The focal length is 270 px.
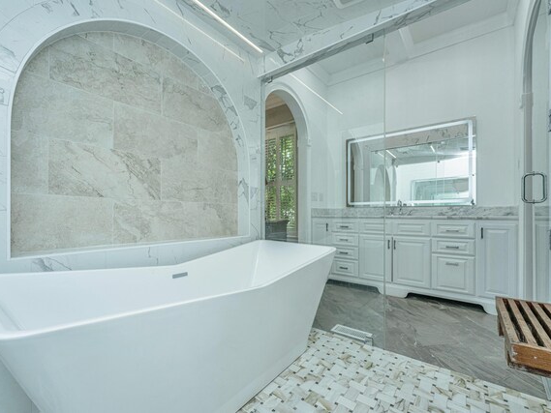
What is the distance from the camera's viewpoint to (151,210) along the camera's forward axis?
6.29 ft

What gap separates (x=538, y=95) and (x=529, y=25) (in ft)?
1.93

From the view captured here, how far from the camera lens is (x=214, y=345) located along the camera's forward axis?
1065mm

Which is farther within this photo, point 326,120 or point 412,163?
point 412,163

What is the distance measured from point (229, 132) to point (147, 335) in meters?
2.01

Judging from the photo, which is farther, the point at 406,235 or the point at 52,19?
the point at 406,235

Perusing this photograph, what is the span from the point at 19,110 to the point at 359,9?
232cm

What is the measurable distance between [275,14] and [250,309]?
2.24m

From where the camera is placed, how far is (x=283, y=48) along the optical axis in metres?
2.59

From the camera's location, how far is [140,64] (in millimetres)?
1882

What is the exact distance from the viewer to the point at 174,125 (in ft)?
6.81

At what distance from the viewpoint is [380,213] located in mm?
2292

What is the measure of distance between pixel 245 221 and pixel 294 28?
5.83 ft

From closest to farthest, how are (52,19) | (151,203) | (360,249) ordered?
(52,19) < (151,203) < (360,249)

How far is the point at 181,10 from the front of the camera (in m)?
2.02

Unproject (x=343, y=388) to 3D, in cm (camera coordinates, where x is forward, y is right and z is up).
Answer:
(152, 38, -103)

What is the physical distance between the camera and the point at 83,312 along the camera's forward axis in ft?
4.20

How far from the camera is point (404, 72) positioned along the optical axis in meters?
3.30

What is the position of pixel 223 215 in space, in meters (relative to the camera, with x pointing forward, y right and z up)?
(2.43, -0.48, -0.08)

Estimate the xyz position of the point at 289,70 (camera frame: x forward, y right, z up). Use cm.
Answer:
(262, 13, 134)

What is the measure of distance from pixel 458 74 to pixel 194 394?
3.73m

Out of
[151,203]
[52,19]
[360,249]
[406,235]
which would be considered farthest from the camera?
[406,235]

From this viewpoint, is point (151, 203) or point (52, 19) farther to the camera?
point (151, 203)
